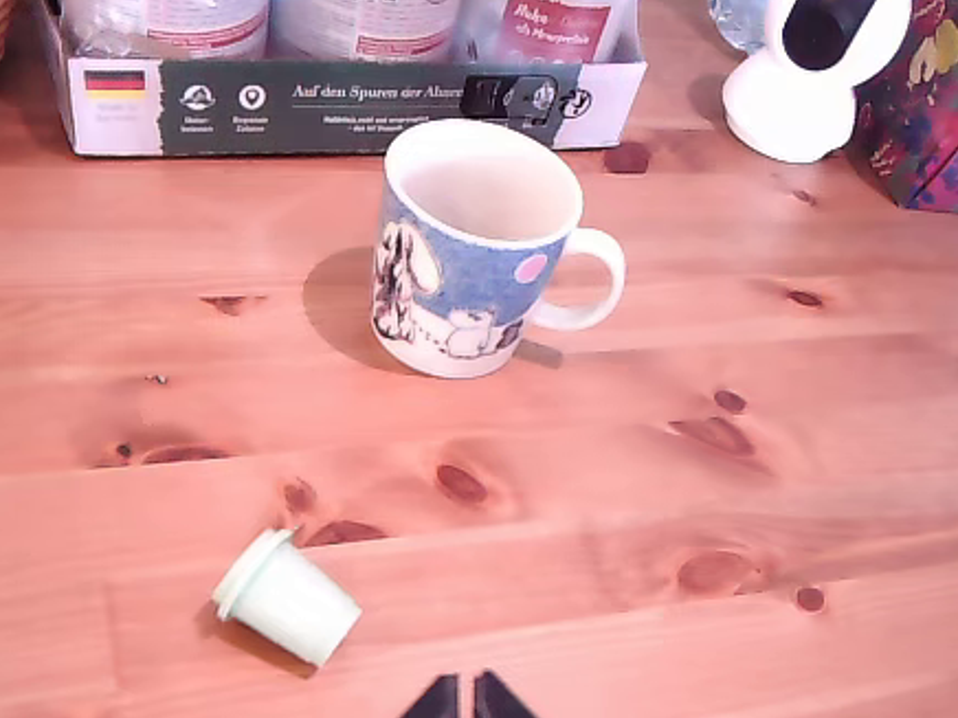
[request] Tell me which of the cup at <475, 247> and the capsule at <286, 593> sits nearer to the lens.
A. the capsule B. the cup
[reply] A. the capsule
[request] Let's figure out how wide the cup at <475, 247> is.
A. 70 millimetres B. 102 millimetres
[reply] B. 102 millimetres
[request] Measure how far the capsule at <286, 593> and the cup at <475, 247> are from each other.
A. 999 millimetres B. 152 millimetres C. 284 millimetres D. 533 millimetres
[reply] B. 152 millimetres
